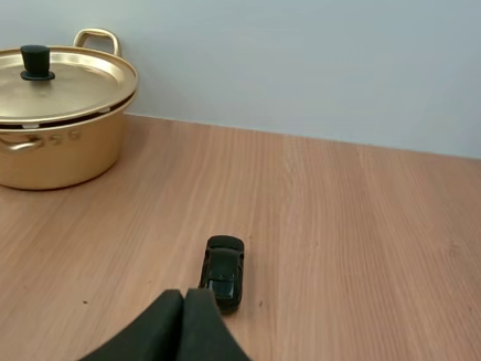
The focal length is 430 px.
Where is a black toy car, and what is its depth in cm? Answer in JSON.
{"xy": [223, 273], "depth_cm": 27.2}
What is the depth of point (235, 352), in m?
0.081
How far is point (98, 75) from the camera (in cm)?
39.7
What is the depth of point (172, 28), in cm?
43.2
